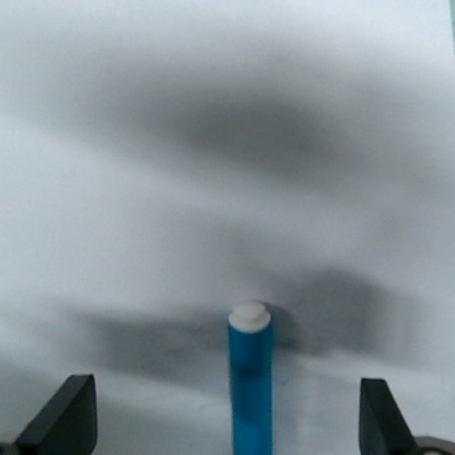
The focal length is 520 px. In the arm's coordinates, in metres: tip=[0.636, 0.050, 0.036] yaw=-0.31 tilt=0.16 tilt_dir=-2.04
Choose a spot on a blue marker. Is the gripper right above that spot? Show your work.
Blue marker: pixel (251, 410)
Going straight down, the gripper lands at: (237, 354)
Offset right in the picture ~ 0.005 m
Offset up in the picture ~ -0.025 m
Picture right, in the arm's axes = (cos(yaw), sin(yaw)) = (cos(-0.31), sin(-0.31)) = (0.952, -0.305)
Picture up, in the arm's axes = (-sin(yaw), cos(yaw)) = (0.305, 0.952)
Move = offset right * picture right + offset up * picture up = 0.005 * (0.952, -0.305) + (-0.025) * (0.305, 0.952) = (-0.003, -0.025) m
Target = tip + move = (0.636, 0.050) + (-0.003, -0.025) = (0.633, 0.025) m
Distance to move = sqrt((-0.003)**2 + (-0.025)**2) = 0.025 m
Lined up (within 0.02 m)? 0.025 >= 0.02, so no
